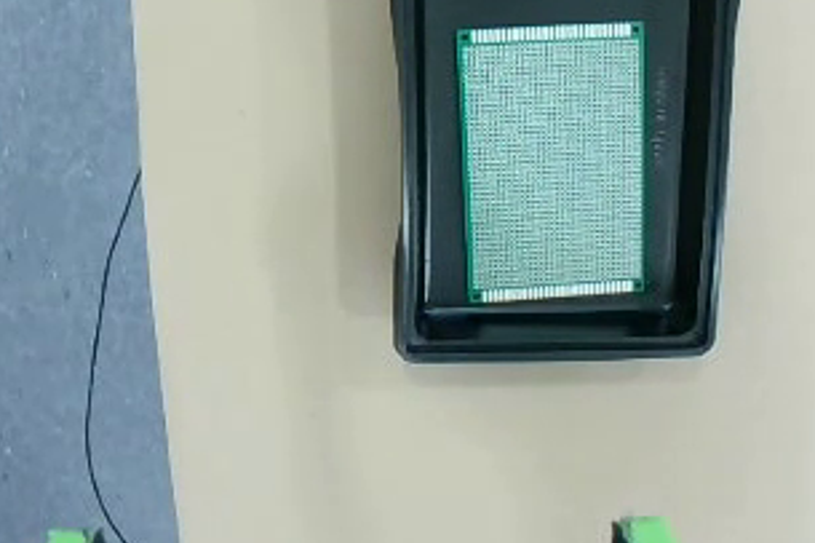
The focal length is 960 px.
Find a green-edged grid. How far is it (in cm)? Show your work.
Location: (554, 92)
Opposite edges: (549, 24), (563, 297)
Size in pixels = sqrt((563 - 549)^2 + (297 - 24)^2) = 273 px
Real size: about 12.0 cm
Depth = focal length * real size / size in pixels = 960 * 12.0 / 273 = 42.2 cm
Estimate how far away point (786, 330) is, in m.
0.43
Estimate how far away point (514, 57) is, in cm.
39.3
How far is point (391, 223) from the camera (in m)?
0.42
